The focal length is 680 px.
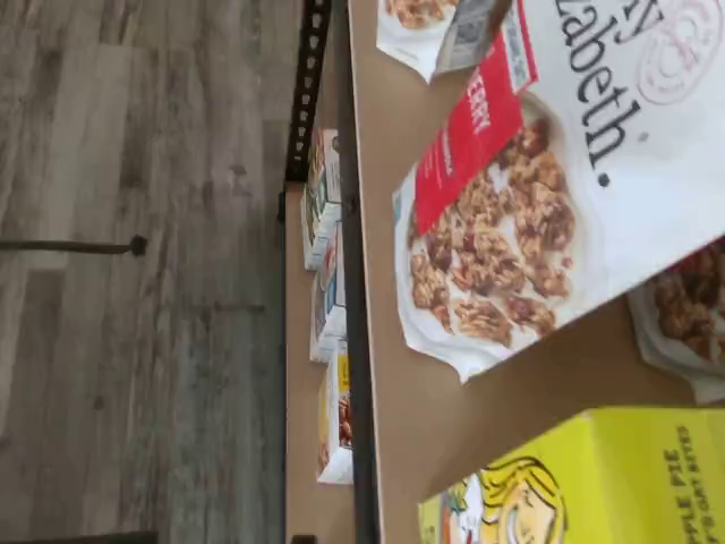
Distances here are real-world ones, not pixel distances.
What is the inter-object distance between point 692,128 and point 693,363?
184 mm

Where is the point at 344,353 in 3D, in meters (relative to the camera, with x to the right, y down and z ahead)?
(-0.033, 0.083, 0.827)

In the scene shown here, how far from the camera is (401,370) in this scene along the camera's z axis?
345 millimetres

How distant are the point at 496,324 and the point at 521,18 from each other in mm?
127

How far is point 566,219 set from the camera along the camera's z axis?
9.58 inches

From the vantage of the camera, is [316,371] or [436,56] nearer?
[436,56]

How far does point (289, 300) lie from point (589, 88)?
0.863 metres

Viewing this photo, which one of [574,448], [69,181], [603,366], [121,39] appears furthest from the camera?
[121,39]

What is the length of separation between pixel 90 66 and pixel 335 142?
25.54 inches

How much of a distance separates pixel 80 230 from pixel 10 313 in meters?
0.175

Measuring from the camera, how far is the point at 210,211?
3.962 ft

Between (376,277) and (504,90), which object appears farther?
(376,277)

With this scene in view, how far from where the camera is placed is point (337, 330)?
91.8cm

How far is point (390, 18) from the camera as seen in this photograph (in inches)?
16.64

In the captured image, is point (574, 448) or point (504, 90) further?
point (504, 90)

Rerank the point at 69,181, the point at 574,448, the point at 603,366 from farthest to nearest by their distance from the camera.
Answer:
the point at 69,181 → the point at 603,366 → the point at 574,448

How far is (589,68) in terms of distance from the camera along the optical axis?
24.2cm

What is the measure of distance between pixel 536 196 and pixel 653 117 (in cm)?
5.1

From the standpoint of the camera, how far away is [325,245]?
1.003 m

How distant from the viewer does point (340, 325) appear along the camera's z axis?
0.906 metres

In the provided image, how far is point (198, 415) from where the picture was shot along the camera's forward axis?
40.77 inches

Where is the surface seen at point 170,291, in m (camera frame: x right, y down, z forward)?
(-0.331, 0.012, 1.122)

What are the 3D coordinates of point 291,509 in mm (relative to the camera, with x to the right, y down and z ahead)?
(-109, 305, 930)
